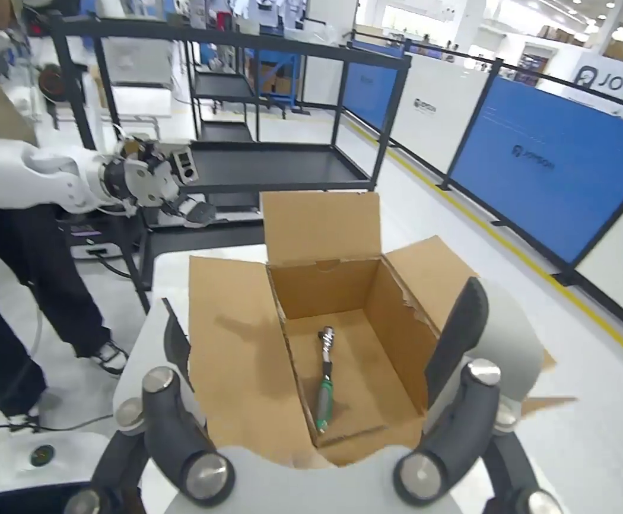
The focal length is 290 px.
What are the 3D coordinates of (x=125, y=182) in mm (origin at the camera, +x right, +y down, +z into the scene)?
(-269, -104, 424)

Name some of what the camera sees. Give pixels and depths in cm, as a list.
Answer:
- green handle [324,396]: 46.0 cm
- box [324,288]: 57.5 cm

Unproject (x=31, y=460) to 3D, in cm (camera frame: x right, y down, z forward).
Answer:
(-57.9, 41.7, 55.5)

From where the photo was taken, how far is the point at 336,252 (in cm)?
53.5

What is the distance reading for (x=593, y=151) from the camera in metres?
1.631

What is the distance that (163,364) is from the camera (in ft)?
0.280

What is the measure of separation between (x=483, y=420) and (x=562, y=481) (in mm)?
1484

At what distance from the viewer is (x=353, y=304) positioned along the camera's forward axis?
62.1cm

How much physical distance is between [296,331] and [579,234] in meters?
2.191

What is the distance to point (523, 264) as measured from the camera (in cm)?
199.3

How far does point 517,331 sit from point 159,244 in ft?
3.670

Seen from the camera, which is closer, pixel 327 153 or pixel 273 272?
pixel 273 272

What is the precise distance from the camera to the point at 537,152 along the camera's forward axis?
195.1cm

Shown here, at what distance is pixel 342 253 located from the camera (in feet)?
1.770

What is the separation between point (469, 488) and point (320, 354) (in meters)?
0.308

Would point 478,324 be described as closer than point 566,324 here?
Yes

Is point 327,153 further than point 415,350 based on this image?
Yes

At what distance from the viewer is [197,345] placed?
317 mm
